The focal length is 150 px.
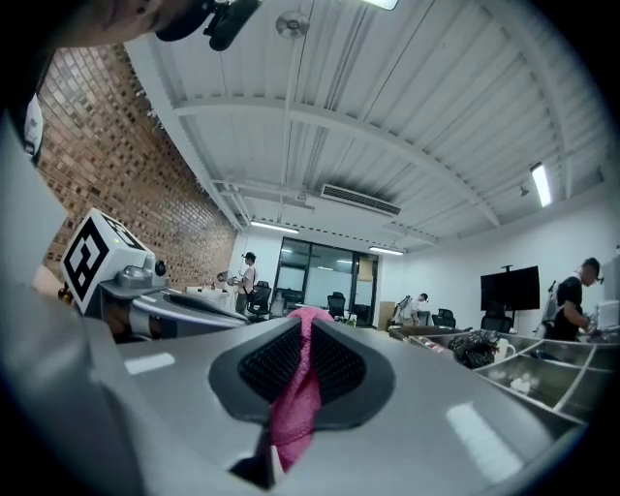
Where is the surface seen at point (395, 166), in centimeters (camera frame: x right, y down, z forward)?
(137.1, -95.5, 199.1)

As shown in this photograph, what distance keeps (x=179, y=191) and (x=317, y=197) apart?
97.32 inches

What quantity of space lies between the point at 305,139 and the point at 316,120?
44.8cm

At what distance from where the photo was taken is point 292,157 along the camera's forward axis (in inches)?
87.79

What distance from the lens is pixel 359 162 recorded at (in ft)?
6.86

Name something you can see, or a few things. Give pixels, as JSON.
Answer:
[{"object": "pink cloth", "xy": [294, 392]}]

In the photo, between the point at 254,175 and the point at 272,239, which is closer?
the point at 254,175

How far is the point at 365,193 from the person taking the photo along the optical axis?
8.893ft

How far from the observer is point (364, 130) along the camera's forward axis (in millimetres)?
1485

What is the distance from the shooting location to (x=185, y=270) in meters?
2.22

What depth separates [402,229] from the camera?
339.5 cm

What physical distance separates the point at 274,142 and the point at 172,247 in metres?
2.37

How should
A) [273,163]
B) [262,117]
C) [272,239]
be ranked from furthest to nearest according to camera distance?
[272,239]
[273,163]
[262,117]

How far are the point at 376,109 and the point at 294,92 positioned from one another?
96.7 centimetres

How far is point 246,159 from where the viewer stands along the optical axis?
228.2 centimetres

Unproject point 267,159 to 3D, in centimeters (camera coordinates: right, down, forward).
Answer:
(-66.3, -112.3, 225.5)

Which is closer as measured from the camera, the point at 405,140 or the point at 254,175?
the point at 405,140

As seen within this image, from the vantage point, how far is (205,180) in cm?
244.8
